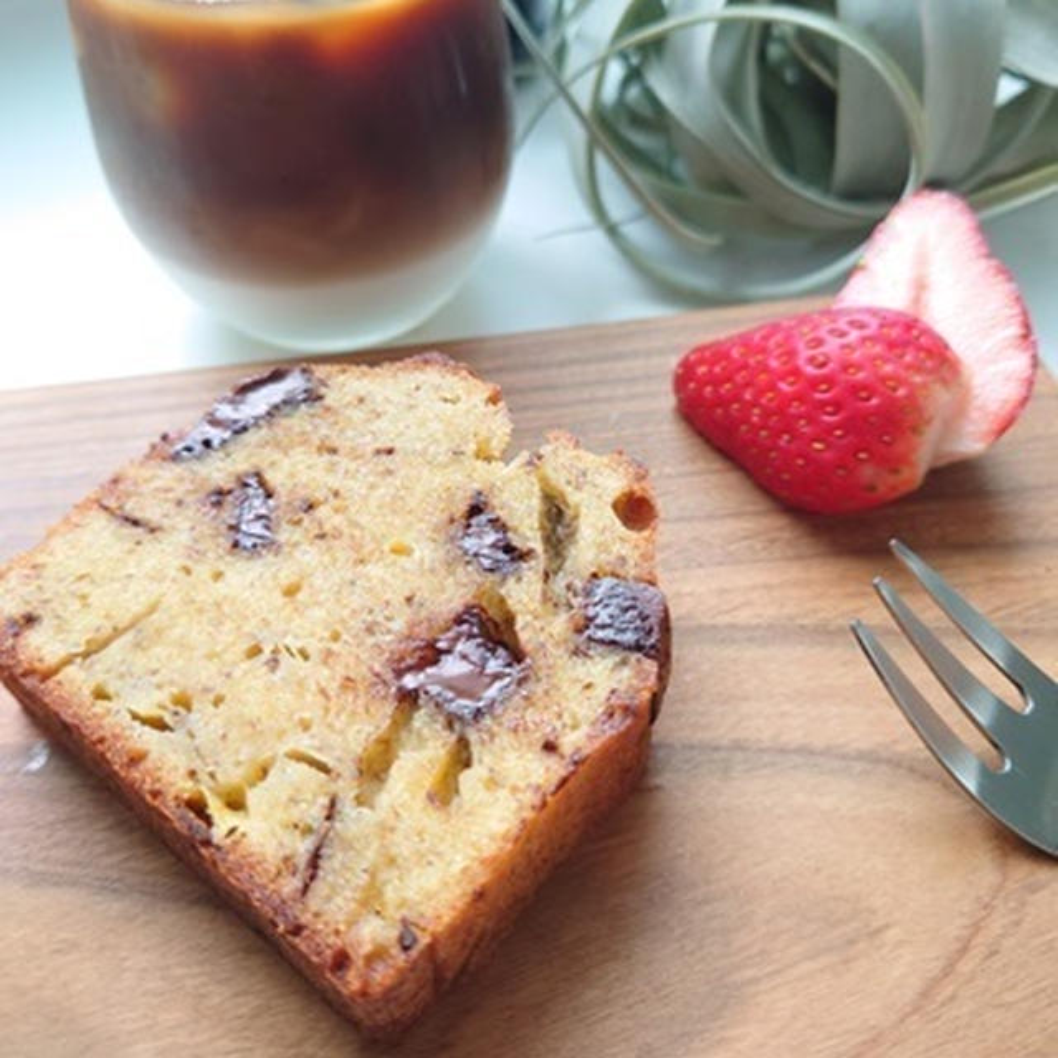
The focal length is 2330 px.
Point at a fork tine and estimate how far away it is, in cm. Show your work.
Location: (924, 716)
Edges: (853, 622), (981, 789)
Apparent size = √((981 - 853)² + (789 - 622)²) = 210 px
True size ≈ 2.4 cm
Distance = focal length × true size / apparent size = 2330 × 2.4 / 210 = 26.6 cm
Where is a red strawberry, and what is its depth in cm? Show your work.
Location: (827, 404)
Edges: (678, 400), (962, 407)
Apparent size = √((962 - 678)² + (407 - 400)²) = 284 px
True size ≈ 3.7 cm
Distance = focal length × true size / apparent size = 2330 × 3.7 / 284 = 30.4 cm
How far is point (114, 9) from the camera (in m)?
0.31
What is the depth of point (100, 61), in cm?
31.8
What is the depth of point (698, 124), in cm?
35.6
